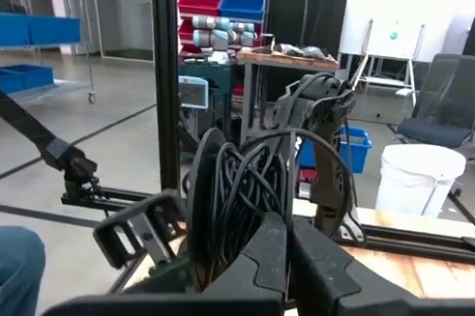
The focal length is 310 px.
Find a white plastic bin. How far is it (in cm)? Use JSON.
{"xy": [423, 168], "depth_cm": 164.7}
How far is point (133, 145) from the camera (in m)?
3.081
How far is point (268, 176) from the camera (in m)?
0.128
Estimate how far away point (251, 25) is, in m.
3.179
